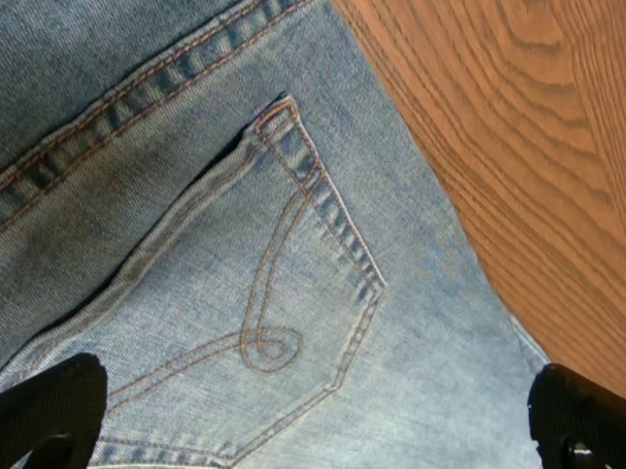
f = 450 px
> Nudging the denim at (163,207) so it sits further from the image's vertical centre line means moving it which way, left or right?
left
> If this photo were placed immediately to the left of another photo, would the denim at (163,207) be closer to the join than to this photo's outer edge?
no
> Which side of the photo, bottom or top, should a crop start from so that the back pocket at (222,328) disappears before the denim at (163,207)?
bottom
